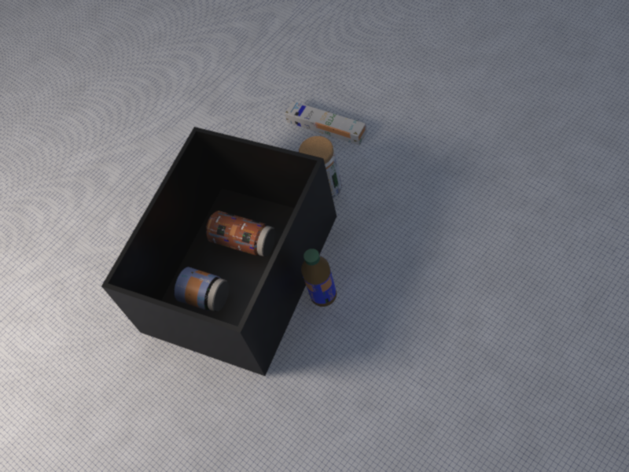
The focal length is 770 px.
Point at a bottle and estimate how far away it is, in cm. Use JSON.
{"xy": [318, 278], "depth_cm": 151.4}
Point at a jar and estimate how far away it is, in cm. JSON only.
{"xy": [200, 289], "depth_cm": 159.4}
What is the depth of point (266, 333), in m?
1.499
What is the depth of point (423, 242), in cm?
166.0
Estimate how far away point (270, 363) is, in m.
1.569
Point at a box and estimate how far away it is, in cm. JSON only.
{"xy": [326, 123], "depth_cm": 182.4}
